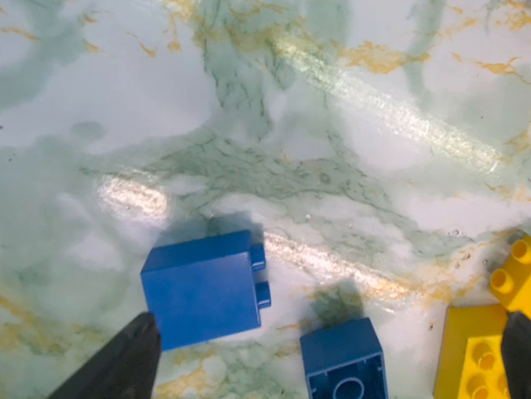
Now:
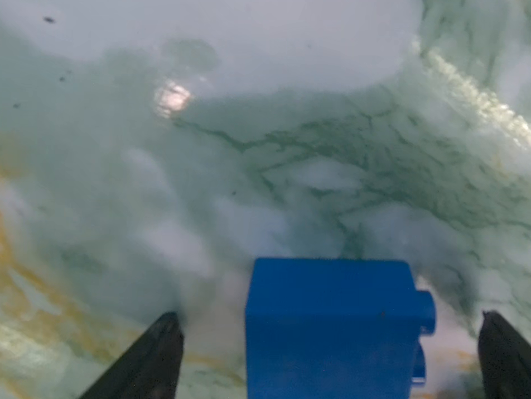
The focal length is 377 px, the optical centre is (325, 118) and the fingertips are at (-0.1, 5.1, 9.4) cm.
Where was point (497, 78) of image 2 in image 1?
[267, 109]
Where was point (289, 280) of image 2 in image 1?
[171, 254]
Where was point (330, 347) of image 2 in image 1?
[198, 285]
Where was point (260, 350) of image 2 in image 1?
[157, 307]
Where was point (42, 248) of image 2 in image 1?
[4, 274]
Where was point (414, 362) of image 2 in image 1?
[254, 284]
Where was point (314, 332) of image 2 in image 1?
[186, 277]
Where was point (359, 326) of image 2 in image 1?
[212, 266]
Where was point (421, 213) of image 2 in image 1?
[249, 196]
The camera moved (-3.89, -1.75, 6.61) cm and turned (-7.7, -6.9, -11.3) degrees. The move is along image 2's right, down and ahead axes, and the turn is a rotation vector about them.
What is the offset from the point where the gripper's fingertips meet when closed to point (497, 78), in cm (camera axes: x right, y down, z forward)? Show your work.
Match in image 1: (267, 109)
Lens distortion: small
Corrected for the turn = (267, 109) rotated by (7.7, 6.9, 11.3) degrees = (320, 52)
Disparity in x = 320 - 497 = -177 px
Pixels from centre = 320 - 325 = -5 px
Depth = (focal length × move right - pixels from centre × move ahead) / disparity = (377 × (-3.89) - (-5) × 6.61) / (-177) = (-1466.53 - (-33.05)) / (-177) = -1433.48 / (-177) = 8.1 cm
Right of the camera = (x - centre x) × depth / focal length = (497 - 325) × 8.1 / 377 = 3.7 cm
Down from the camera = (y - centre y) × depth / focal length = (78 - 118) × 8.1 / 377 = -0.9 cm
Offset = (right, down, depth) - fingertips = (3.7, -0.9, 8.1) - (-0.1, 5.1, 9.4) = (3.8, -6.0, -1.3) cm
Between the fingers? no
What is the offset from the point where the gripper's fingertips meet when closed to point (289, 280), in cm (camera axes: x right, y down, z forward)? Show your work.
Match in image 1: (171, 254)
Lens distortion: small
Corrected for the turn = (171, 254) rotated by (7.7, 6.9, 11.3) degrees = (209, 169)
Disparity in y = 169 - 280 = -111 px
Pixels from centre = 169 - 118 = 51 px
Depth = (focal length × move down - pixels from centre × move ahead) / disparity = (377 × (-1.75) - 51 × 6.61) / (-111) = (-659.75 - 337.11) / (-111) = -996.86 / (-111) = 9.0 cm
Right of the camera ≈ -0.9 cm
Down from the camera ≈ 3.6 cm
Offset = (right, down, depth) - fingertips = (-0.9, 3.6, 9.0) - (-0.1, 5.1, 9.4) = (-0.8, -1.5, -0.4) cm
Between the fingers? maybe
